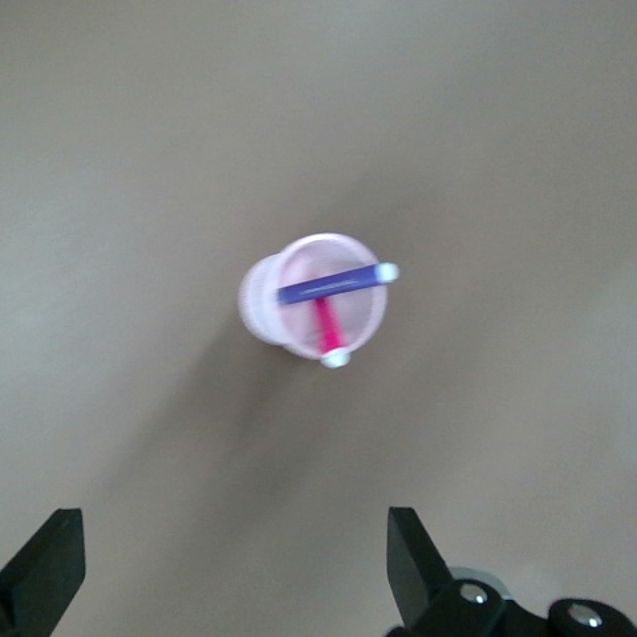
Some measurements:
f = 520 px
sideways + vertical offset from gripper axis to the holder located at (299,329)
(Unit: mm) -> right 33, then up 38
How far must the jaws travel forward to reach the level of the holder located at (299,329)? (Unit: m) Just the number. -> 0.23
